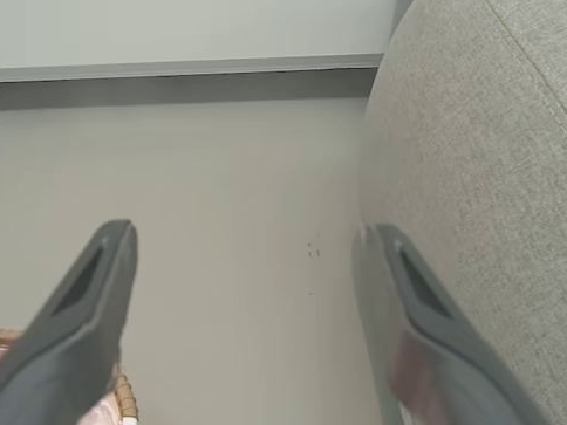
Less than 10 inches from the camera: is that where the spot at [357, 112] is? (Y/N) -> N
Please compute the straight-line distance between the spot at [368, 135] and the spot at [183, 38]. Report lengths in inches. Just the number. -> 12.6
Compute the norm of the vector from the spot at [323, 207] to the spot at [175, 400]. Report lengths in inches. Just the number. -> 10.4
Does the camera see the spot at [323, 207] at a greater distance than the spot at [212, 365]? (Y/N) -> Y
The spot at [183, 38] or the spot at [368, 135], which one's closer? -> spot at [368, 135]
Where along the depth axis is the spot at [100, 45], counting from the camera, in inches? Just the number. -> 26.3
